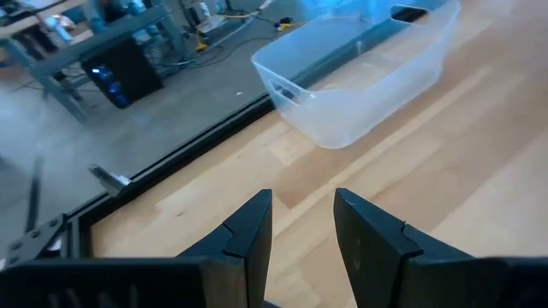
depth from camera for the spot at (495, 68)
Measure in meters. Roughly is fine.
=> 0.32 m
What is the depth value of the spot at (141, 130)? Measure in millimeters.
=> 2230 mm
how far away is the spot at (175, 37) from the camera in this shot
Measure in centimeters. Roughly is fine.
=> 293 cm
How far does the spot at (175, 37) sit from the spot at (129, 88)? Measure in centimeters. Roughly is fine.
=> 81 cm
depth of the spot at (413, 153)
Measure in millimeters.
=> 273 mm
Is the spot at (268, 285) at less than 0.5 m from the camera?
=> Yes
